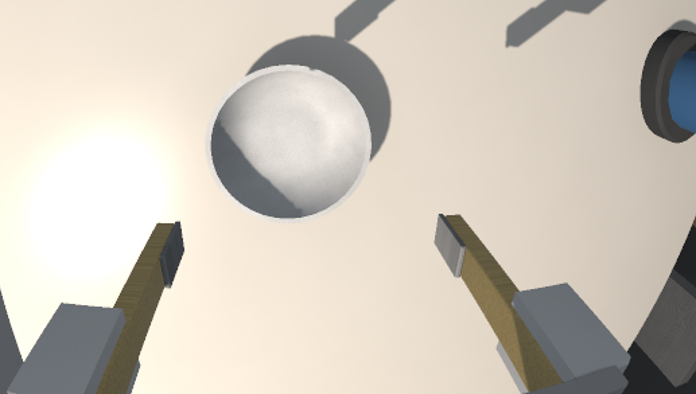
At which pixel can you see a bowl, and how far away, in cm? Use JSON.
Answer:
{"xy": [288, 144], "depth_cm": 23.3}

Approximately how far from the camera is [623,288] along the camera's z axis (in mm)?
350

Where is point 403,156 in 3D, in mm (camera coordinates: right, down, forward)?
(34, -24, 251)

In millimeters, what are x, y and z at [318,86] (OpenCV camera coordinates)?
(-15, -58, 213)

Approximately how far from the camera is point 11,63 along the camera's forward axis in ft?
0.607

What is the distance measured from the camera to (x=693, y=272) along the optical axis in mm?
1812

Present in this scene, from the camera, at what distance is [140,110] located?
21.4 cm

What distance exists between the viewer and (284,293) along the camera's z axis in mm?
280

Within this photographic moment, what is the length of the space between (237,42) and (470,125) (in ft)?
0.484

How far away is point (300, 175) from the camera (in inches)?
9.48

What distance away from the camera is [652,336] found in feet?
3.560

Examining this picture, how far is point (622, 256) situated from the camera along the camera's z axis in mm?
330
